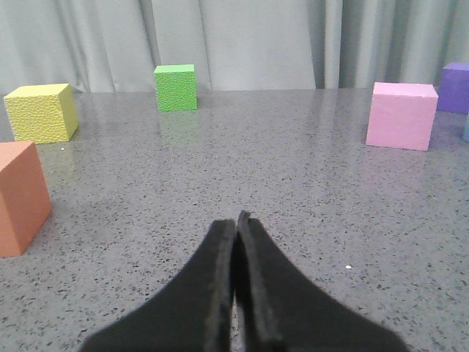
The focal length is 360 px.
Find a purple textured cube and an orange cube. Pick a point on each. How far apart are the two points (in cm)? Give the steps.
Purple textured cube: at (453, 92), depth ≈ 50.7 cm
Orange cube: at (25, 202), depth ≈ 25.8 cm
Difference in the image plane ≈ 47.2 cm
Depth difference = 50.7 - 25.8 = 24.9 cm
Total distance = sqrt(difference in the image plane^2 + depth difference^2) = sqrt(47.2^2 + 24.9^2) = 53.4 cm
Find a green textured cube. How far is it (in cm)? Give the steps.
Location: (176, 92)
Opposite edges: (156, 88), (196, 86)
Span in pixels = sqrt((196 - 156)^2 + (88 - 86)^2) = 40 px
Physical span ≈ 6.0 cm
Depth = focal length * physical span / span in pixels = 360 * 6.0 / 40 = 54.0 cm
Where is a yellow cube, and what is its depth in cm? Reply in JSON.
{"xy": [41, 111], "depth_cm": 43.1}
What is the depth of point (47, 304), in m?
0.21
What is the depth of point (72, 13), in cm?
65.7
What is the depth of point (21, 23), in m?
0.65
